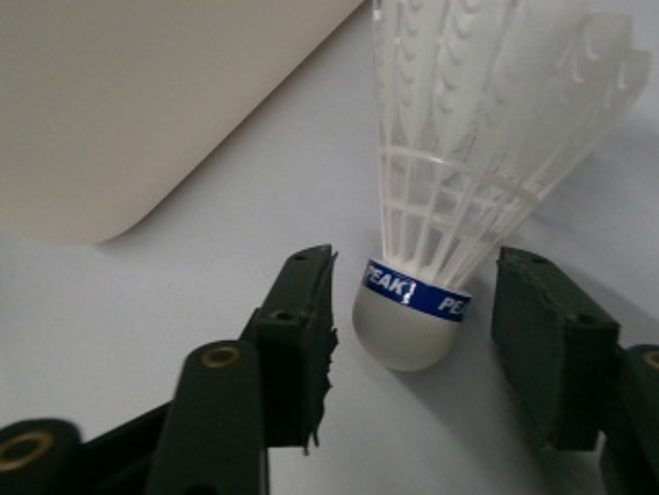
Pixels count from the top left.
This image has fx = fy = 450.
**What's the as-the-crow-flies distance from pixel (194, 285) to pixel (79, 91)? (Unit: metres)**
about 0.066 metres

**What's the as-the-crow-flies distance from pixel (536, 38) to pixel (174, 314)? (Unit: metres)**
about 0.130 metres

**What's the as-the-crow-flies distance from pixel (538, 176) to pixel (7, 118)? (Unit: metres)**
about 0.121 metres

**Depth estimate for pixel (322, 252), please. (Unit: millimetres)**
about 96 millimetres

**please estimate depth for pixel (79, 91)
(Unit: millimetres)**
about 115 millimetres

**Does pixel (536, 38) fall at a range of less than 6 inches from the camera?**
yes

